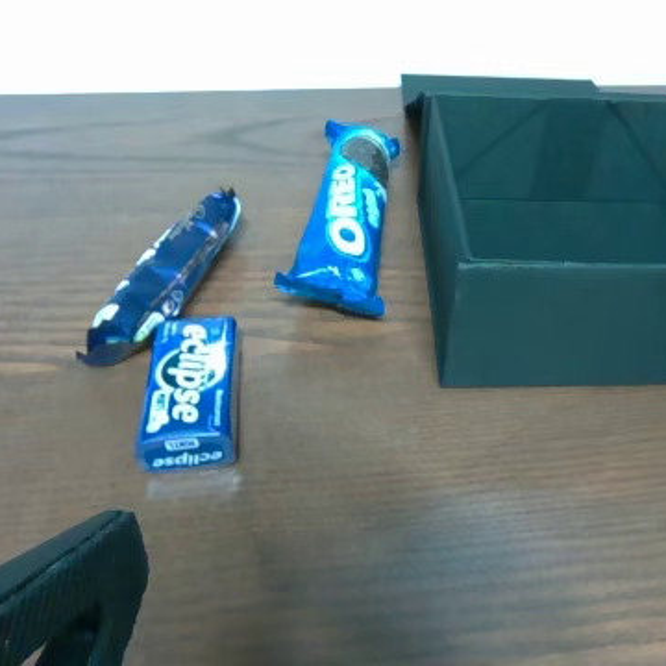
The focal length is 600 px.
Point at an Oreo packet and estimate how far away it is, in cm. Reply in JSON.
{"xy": [154, 293], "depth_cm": 31.0}
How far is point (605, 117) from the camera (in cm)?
39.5
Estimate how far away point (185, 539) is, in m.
0.240
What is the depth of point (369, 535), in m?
0.246
